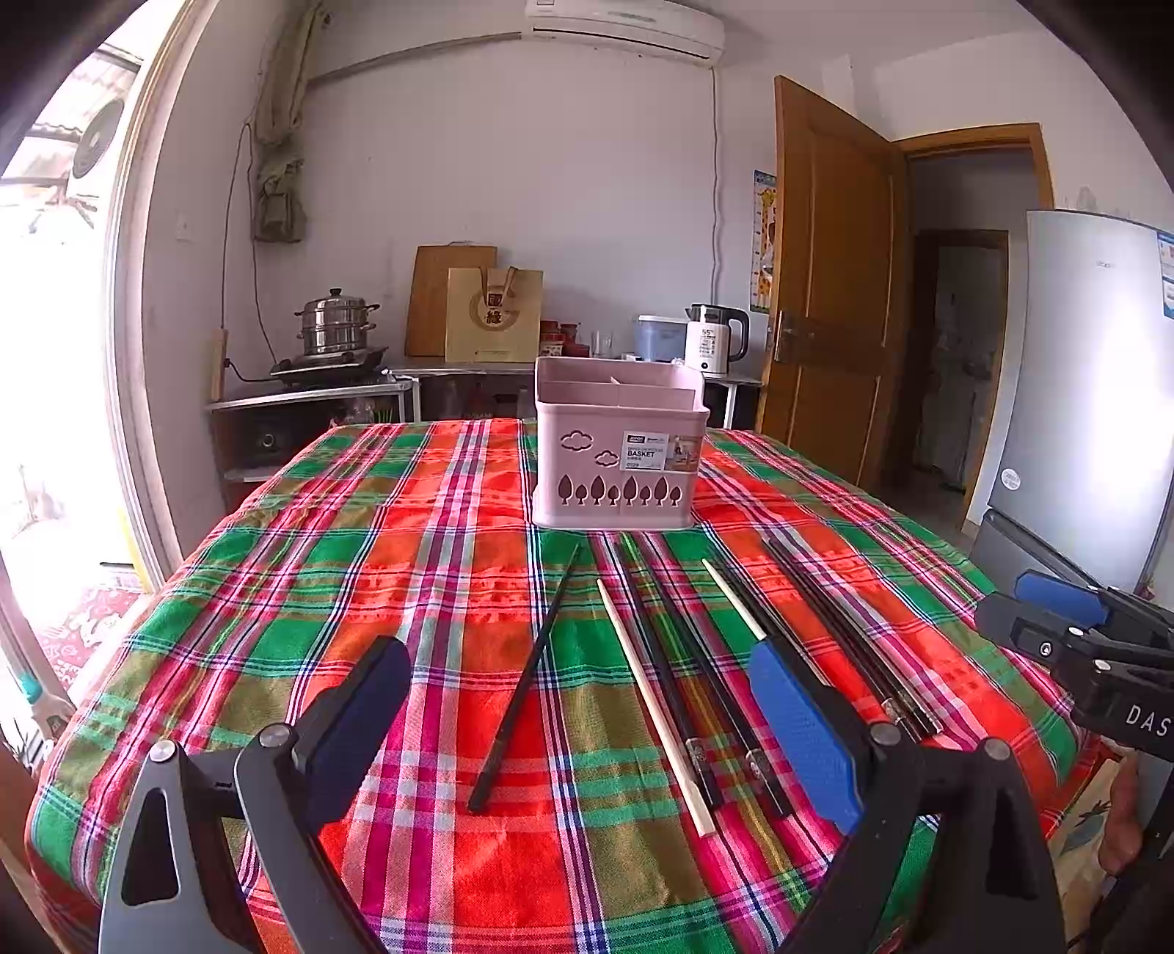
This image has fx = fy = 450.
Query: Would a right-to-left scan of this photo reach the pale chopstick located at x=690, y=789 before the black chopstick located at x=491, y=766?
Result: yes
Query: Should I advise someone starting from the pale chopstick located at x=690, y=789 to search to the left in the image for the black chopstick located at x=491, y=766?
Result: yes
